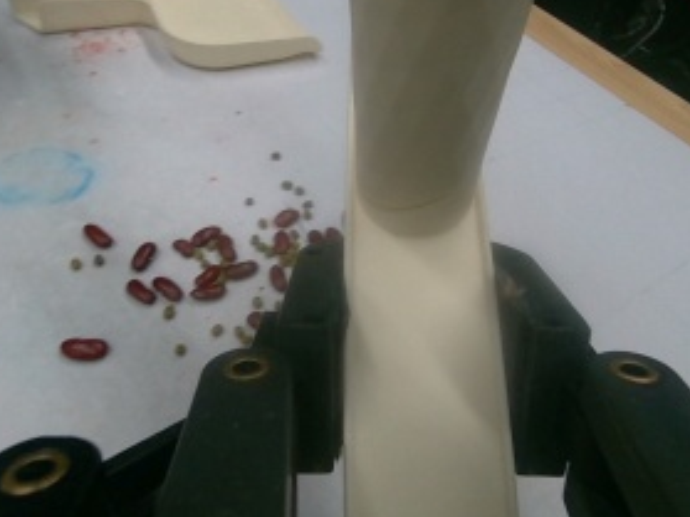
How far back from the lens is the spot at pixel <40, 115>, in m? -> 0.316 m
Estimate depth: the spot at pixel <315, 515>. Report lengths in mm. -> 189 mm
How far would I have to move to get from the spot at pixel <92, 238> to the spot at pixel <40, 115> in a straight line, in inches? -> 4.2 in
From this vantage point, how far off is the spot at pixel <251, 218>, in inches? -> 11.0 in
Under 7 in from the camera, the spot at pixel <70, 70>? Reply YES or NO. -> NO
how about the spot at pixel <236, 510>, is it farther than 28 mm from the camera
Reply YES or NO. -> YES
